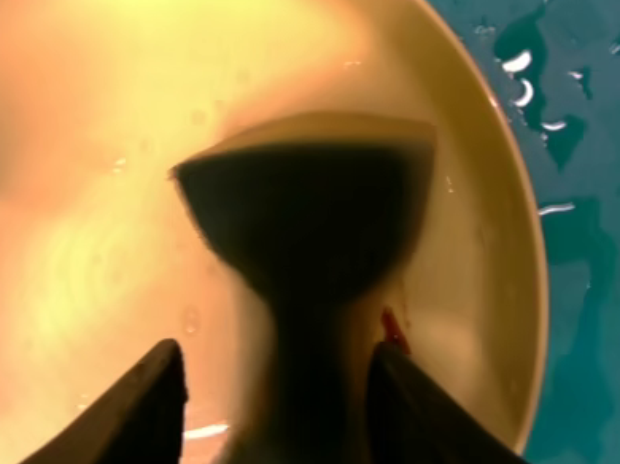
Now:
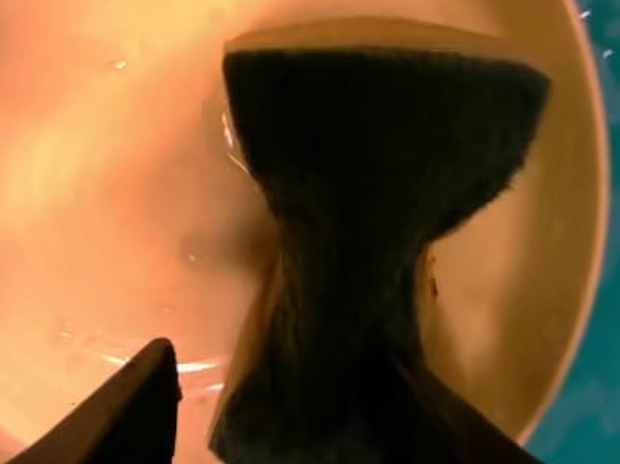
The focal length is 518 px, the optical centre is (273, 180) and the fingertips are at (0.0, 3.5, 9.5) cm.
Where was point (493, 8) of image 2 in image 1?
[433, 98]
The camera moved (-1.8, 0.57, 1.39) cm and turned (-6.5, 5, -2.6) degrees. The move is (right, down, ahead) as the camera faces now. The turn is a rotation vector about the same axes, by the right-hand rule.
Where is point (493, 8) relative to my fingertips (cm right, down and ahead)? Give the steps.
In image 1: (433, 98)
Lens distortion: small
With the camera's turn undone = (433, 98) rotated by (6.5, -5, 2.6) degrees = (393, 45)
Shift in x = 393 - 493 = -100 px
Pixels from centre = 393 - 273 = 120 px
Depth = (focal length * move right - pixels from centre * move ahead) / shift = (518 * (-1.8) - 120 * 1.39) / (-100) = (-932.4 - 166.8) / (-100) = -1099.2 / (-100) = 11.0 cm
Right of the camera = (x - centre x) * depth / focal length = (493 - 273) * 11.0 / 518 = 4.7 cm
Down from the camera = (y - centre y) * depth / focal length = (8 - 180) * 11.0 / 518 = -3.7 cm
Offset = (right, down, depth) - fingertips = (4.7, -3.7, 11.0) - (0.0, 3.5, 9.5) = (4.7, -7.2, 1.5) cm
Would closing now pinch that exact spot? no
